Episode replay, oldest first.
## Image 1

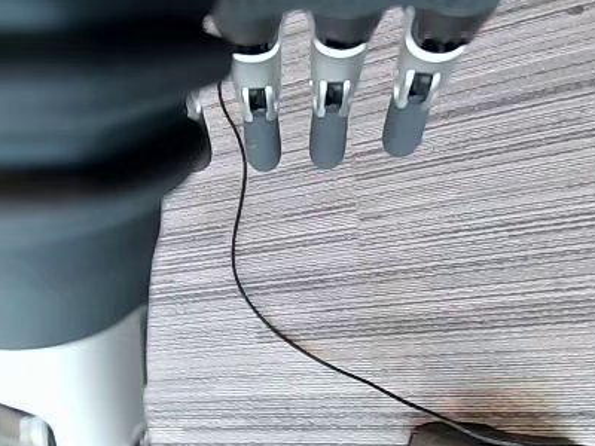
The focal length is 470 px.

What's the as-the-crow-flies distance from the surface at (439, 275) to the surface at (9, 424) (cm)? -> 62.4 cm.
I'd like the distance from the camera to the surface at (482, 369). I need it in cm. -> 60.3 cm.
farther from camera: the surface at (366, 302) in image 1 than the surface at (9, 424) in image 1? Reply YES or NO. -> YES.
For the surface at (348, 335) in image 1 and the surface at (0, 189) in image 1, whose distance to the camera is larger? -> The surface at (348, 335) in image 1.
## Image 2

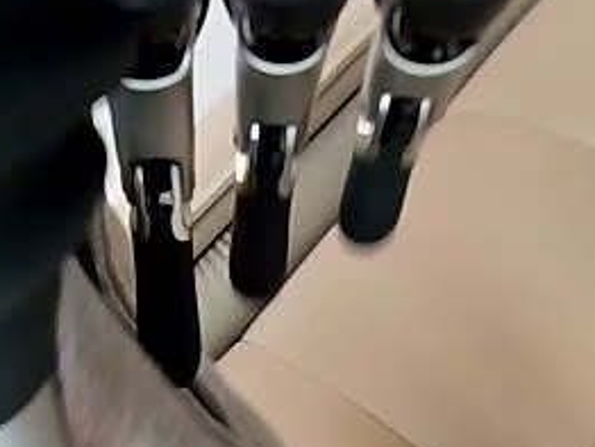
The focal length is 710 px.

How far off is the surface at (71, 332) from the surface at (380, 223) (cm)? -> 9.1 cm.
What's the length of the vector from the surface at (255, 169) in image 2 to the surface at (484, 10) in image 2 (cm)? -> 5.6 cm.
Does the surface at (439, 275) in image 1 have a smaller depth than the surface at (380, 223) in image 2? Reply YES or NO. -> NO.
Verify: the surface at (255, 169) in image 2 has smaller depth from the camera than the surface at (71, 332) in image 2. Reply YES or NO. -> NO.
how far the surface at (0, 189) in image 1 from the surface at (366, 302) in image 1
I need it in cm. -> 63.7 cm.
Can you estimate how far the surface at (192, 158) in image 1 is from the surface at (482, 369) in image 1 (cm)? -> 62.2 cm.
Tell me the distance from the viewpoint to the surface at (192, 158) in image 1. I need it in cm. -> 6.2 cm.
